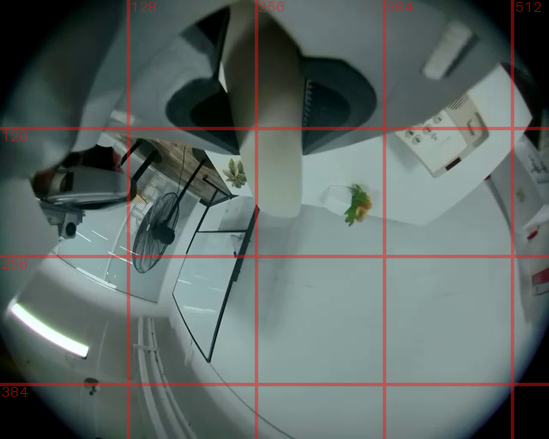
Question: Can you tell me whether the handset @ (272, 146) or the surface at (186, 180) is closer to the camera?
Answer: the handset @ (272, 146)

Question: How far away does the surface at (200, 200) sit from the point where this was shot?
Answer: 256.3 centimeters

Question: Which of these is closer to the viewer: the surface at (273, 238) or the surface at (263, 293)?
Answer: the surface at (263, 293)

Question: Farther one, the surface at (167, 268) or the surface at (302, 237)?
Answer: the surface at (167, 268)

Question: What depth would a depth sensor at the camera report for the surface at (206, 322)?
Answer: 65.1 centimeters

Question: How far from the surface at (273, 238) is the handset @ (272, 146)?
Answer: 101.0 centimeters

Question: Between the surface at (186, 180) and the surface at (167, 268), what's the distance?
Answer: 167.8 centimeters

